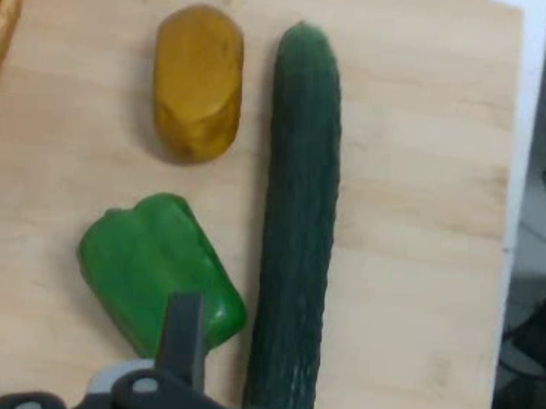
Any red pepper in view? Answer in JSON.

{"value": false}

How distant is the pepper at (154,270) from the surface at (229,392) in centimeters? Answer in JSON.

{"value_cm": 8.4}

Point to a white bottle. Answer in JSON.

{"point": null}

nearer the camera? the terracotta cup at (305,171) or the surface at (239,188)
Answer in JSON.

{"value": null}

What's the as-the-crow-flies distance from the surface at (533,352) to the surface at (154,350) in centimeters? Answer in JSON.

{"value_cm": 69.3}

